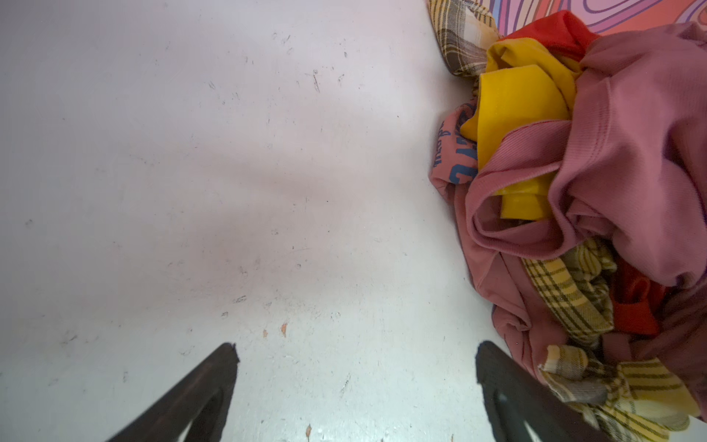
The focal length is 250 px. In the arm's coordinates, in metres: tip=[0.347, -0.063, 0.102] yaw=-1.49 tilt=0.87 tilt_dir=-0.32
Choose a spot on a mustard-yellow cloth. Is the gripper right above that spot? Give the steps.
Mustard-yellow cloth: at (516, 111)
Where the gripper would land: (297, 334)
Gap right in the image ~ 0.179 m
Gap up in the image ~ 0.181 m
Image right, in the arm's axes = (cos(yaw), sin(yaw)) = (cos(-1.49), sin(-1.49)) = (0.081, -0.997)
Image up, in the arm's axes = (-sin(yaw), cos(yaw)) = (0.997, 0.081)
Move = gap right * image right + gap up * image up = 0.179 * (0.081, -0.997) + 0.181 * (0.997, 0.081) = (0.195, -0.164) m
Goal = tip + move = (0.347, -0.063) + (0.195, -0.164) = (0.542, -0.227) m
Distance to move = sqrt(0.195**2 + (-0.164)**2) = 0.255 m
Lined up (within 0.02 m)? 0.255 >= 0.02, so no
